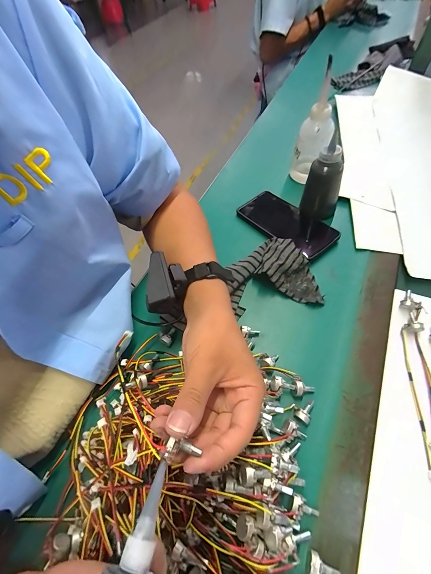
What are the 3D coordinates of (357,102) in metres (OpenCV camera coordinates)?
(0.387, -0.503, 0.697)

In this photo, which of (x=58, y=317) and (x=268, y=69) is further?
(x=268, y=69)

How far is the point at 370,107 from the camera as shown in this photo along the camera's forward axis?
26.90 inches

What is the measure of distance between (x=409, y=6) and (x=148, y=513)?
1646mm

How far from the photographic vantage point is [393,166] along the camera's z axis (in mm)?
910

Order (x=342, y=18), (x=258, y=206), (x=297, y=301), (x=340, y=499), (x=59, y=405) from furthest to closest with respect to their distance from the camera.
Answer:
1. (x=342, y=18)
2. (x=258, y=206)
3. (x=297, y=301)
4. (x=59, y=405)
5. (x=340, y=499)

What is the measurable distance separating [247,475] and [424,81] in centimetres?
91.3

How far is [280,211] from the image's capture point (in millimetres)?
508

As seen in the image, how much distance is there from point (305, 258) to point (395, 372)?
180 mm

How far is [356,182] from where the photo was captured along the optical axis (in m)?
1.01

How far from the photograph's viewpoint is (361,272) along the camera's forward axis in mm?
371

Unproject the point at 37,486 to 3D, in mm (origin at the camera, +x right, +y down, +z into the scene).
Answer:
(-166, 185, 238)

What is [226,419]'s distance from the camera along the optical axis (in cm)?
21.8

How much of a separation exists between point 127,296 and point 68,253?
3.85 inches

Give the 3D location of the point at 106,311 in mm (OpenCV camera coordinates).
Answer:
(-130, 29, 307)

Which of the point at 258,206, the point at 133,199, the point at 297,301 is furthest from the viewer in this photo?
the point at 258,206

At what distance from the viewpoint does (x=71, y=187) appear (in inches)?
8.61

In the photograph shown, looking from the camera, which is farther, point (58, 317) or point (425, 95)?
point (425, 95)

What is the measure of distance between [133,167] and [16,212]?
0.14 metres

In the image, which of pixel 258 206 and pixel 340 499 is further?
pixel 258 206

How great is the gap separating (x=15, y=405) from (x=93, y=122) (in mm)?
285

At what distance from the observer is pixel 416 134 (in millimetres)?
782

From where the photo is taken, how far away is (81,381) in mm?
280
